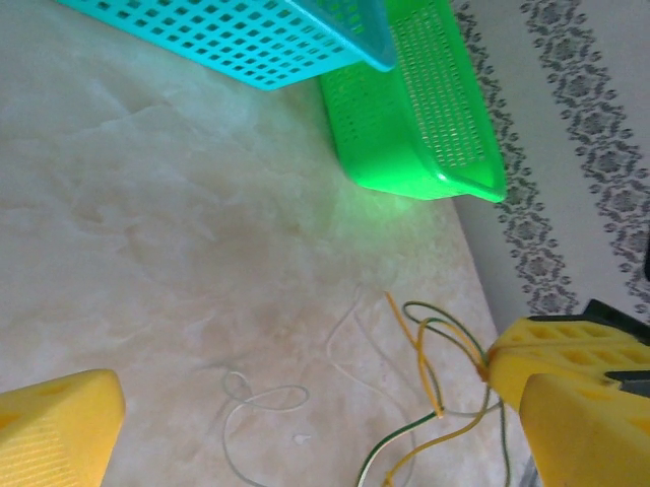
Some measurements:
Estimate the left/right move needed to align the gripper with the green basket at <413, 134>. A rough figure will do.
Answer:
The left/right displacement of the green basket at <413, 134> relative to the tool tip is 72 mm right.
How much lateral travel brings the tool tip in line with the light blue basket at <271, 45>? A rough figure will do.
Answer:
Taken left-right from the claw, the light blue basket at <271, 45> is located 34 mm left.
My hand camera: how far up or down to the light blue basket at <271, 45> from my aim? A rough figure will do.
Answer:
In the wrist view, the vertical jog that puts the tool tip in line with the light blue basket at <271, 45> is 77 mm up.
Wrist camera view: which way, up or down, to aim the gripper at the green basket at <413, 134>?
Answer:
To face the green basket at <413, 134> head-on, the arm should shift in its camera frame up.
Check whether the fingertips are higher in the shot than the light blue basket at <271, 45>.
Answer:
No.
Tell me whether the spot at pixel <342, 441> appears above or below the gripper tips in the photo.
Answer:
The spot at pixel <342, 441> appears below the gripper tips in the photo.
